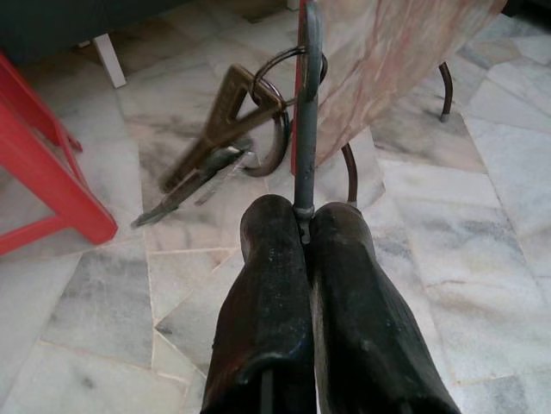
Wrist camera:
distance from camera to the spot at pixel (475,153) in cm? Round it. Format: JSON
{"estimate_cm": 101}

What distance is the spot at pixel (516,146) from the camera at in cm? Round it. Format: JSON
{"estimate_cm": 103}

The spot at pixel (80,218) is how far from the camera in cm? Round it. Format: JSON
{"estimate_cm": 72}

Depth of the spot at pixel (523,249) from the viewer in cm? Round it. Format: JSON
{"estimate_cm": 85}

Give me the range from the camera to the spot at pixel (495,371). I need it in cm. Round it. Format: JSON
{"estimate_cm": 70}

